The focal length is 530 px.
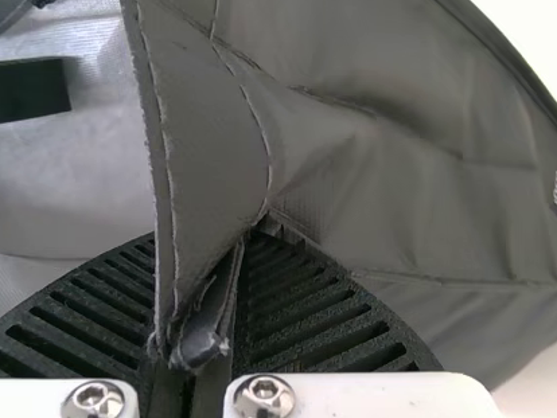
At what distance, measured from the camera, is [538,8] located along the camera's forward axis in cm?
54.0

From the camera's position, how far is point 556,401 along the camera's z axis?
392 mm

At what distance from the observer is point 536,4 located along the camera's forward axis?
54.4 centimetres

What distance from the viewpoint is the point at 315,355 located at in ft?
0.264

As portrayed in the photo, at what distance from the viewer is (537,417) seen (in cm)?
39.5
